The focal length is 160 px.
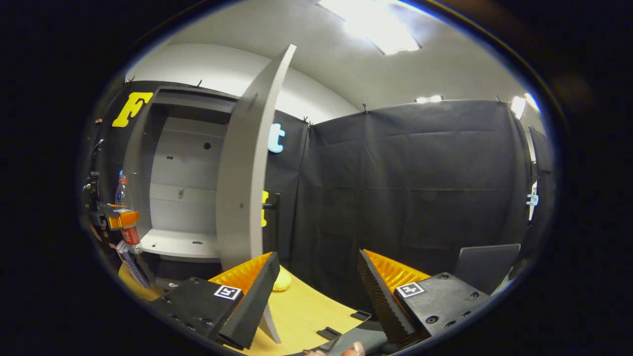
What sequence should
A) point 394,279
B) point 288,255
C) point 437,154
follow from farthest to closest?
1. point 288,255
2. point 437,154
3. point 394,279

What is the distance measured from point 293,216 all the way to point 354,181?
0.631m

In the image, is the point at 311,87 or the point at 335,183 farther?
the point at 311,87

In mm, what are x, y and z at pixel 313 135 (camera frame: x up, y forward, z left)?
(470, 1357, 38)

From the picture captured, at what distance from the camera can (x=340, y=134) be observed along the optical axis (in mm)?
1159

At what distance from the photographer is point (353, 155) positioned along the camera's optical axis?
1051 mm

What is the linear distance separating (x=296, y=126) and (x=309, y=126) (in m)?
0.127

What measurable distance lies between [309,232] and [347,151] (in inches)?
29.71

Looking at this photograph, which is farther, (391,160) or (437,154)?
(391,160)

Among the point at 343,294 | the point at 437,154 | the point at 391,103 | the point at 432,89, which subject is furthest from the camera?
the point at 391,103

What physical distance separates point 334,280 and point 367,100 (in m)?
3.062

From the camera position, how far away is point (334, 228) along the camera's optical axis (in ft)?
3.428

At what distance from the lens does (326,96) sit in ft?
6.651

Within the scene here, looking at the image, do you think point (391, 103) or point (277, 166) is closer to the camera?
point (277, 166)

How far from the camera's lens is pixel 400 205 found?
0.793 meters

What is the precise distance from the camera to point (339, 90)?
234.6 centimetres

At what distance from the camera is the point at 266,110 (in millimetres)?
180

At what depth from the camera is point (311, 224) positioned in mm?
1171

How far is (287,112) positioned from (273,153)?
576 millimetres

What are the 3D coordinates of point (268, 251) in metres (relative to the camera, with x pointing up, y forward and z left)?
(-0.634, 1.114, 0.392)

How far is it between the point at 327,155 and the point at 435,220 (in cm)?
90.7

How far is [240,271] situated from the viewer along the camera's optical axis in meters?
0.096

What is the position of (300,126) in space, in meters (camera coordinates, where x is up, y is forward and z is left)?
(0.585, 1.388, 0.155)
